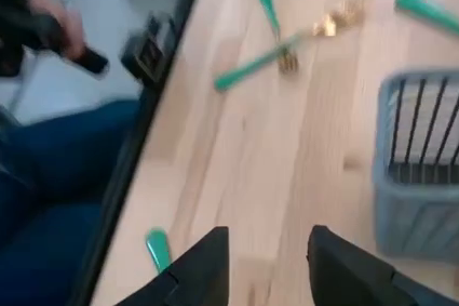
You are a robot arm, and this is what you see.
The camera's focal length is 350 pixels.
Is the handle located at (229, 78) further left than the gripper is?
yep

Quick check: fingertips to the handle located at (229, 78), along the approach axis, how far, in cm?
34.1 centimeters

